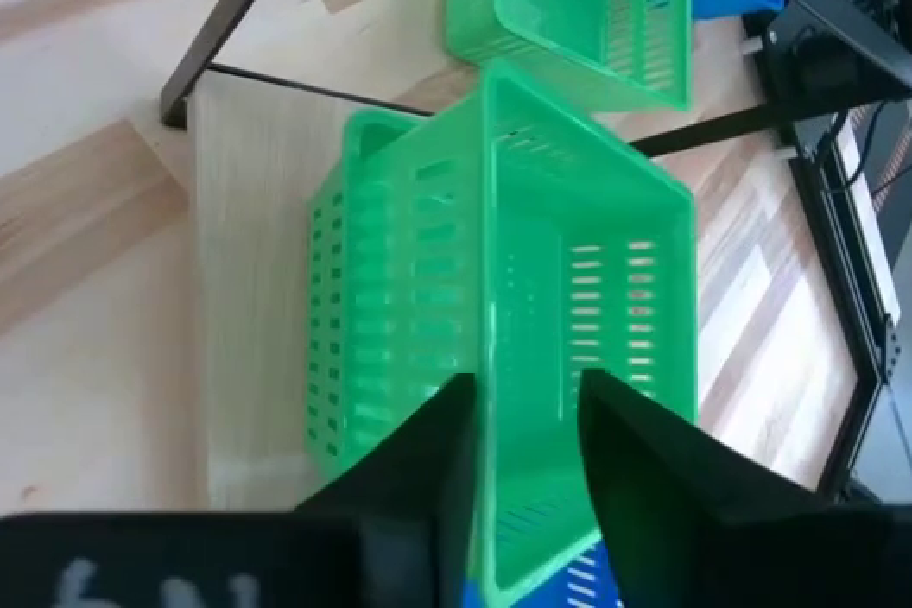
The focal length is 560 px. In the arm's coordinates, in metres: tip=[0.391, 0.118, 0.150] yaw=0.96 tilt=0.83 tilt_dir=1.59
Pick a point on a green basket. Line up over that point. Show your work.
Green basket: pixel (598, 38)
Spot straight below the gripper: (375, 383)
Error right in the picture ≈ 0.208 m
Error up in the picture ≈ 0.210 m
Picture right, in the arm's axes = (cos(yaw), sin(yaw)) = (cos(0.96), sin(0.96)) = (0.574, 0.819)
Picture up, in the arm's axes = (-sin(yaw), cos(yaw)) = (-0.819, 0.574)
Move = error right × picture right + error up × picture up = 0.208 × (0.574, 0.819) + 0.210 × (-0.819, 0.574) = (-0.053, 0.291) m
Goal = tip + move = (0.391, 0.118) + (-0.053, 0.291) = (0.338, 0.409) m
Distance to move = √((-0.053)² + 0.291²) = 0.296 m
Lined up before moving (within 0.02 m)? 0.296 ≥ 0.02, so no
